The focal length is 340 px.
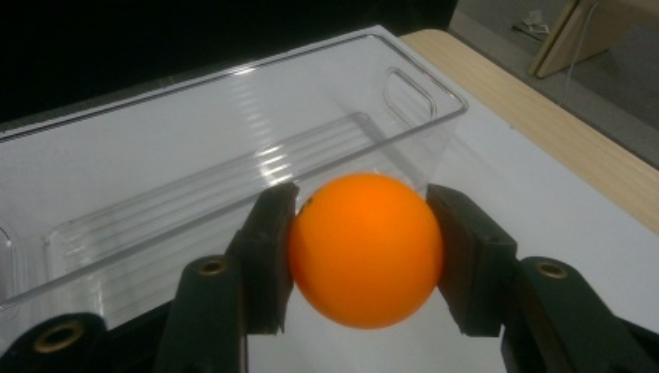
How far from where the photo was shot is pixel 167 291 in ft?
0.64

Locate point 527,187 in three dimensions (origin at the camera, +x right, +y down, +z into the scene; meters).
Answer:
(0.151, 0.001, 0.255)

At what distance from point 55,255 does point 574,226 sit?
0.34 m

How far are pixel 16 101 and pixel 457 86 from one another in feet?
4.34

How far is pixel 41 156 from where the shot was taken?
0.598ft

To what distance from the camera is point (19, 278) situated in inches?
7.11

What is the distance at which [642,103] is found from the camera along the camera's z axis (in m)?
1.39

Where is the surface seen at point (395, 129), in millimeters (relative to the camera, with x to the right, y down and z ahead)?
(53, -45, 270)

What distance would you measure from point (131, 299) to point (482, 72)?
1.283 ft

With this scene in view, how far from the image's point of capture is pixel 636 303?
204 mm

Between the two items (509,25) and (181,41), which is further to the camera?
(509,25)

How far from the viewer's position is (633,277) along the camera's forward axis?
21.5 centimetres

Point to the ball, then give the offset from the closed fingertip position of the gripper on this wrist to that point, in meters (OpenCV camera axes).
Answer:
[366,249], offset (-0.001, 0.006, -0.044)

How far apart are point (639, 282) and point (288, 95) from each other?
0.26m

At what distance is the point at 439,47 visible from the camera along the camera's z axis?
1.330 ft

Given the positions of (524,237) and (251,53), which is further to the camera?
(251,53)

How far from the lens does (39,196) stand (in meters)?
0.20

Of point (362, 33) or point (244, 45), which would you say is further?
point (244, 45)
